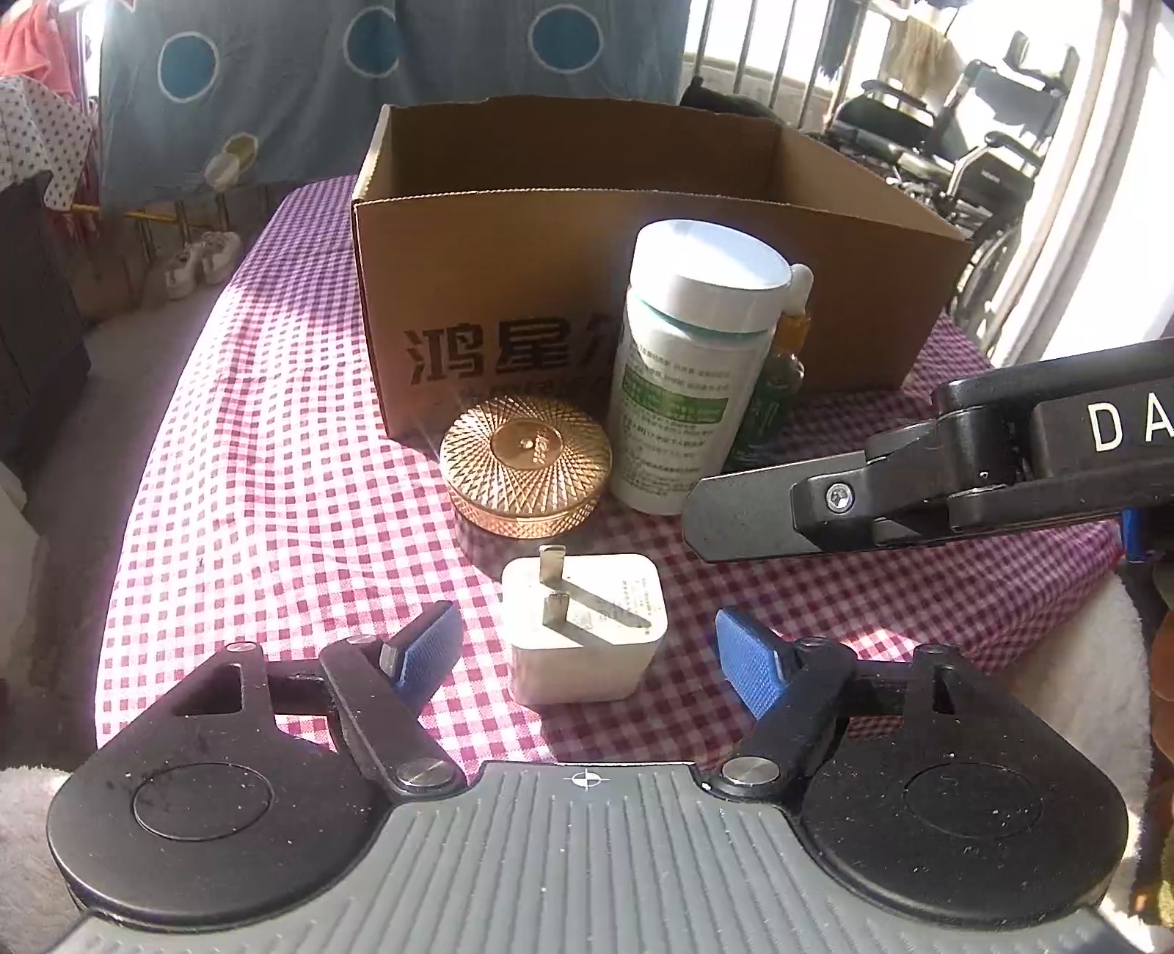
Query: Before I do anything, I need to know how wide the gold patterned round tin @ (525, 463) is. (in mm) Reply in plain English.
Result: The gold patterned round tin @ (525, 463) has a width of 53 millimetres.
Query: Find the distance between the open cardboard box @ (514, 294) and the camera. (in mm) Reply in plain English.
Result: The depth of the open cardboard box @ (514, 294) is 190 millimetres.
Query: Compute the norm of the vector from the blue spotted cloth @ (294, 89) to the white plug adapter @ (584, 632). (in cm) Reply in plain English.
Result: The real-world distance between the blue spotted cloth @ (294, 89) and the white plug adapter @ (584, 632) is approximately 156 centimetres.
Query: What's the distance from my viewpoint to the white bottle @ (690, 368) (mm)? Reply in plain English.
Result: From the viewpoint of this photo, the white bottle @ (690, 368) is 160 millimetres away.
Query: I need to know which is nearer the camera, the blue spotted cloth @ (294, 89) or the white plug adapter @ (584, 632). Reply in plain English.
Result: Between the white plug adapter @ (584, 632) and the blue spotted cloth @ (294, 89), the nearer to the camera turns out to be the white plug adapter.
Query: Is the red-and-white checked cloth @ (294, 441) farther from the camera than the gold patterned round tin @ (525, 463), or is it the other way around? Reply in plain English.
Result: For the red-and-white checked cloth @ (294, 441) versus the gold patterned round tin @ (525, 463), the deeper object is the red-and-white checked cloth.
